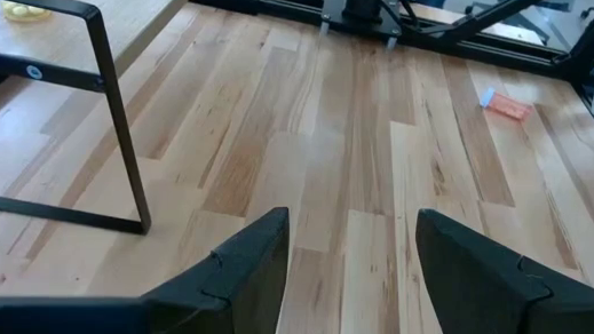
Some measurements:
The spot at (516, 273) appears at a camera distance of 65 mm.
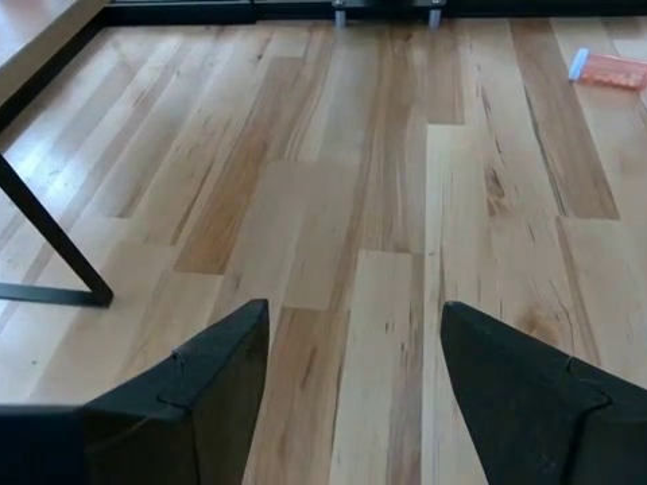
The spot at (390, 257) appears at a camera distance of 291 mm.
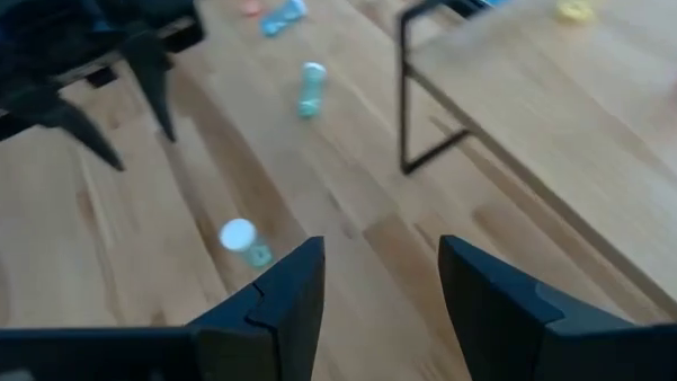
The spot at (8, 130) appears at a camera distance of 288 mm.
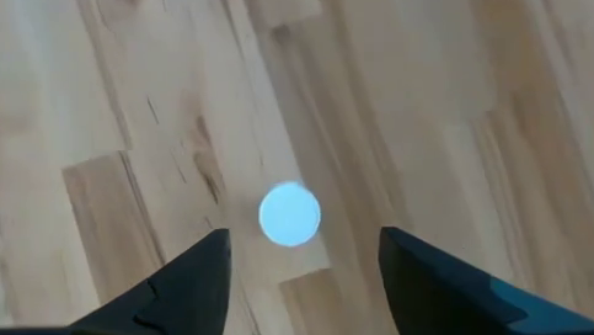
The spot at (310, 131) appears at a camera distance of 236 mm.
